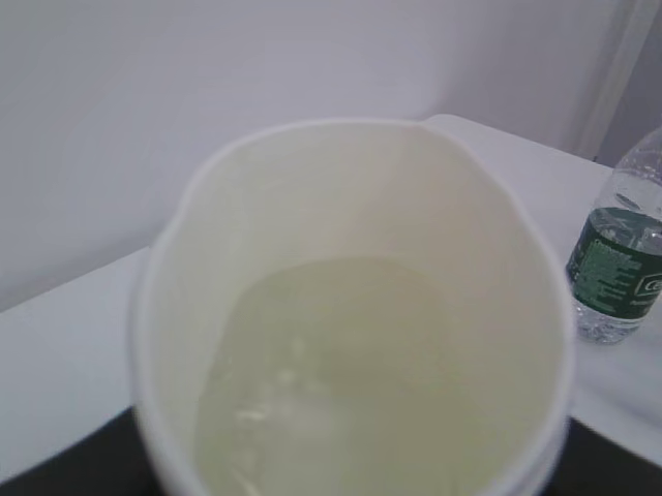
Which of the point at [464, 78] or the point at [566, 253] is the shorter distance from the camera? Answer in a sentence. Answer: The closer one is the point at [566, 253].
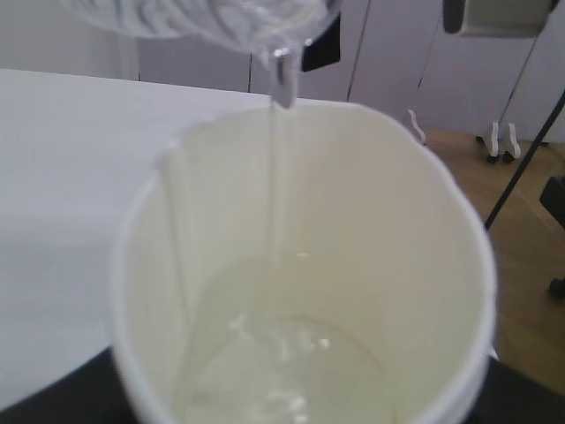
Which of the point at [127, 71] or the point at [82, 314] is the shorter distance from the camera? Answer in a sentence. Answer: The closer one is the point at [82, 314].
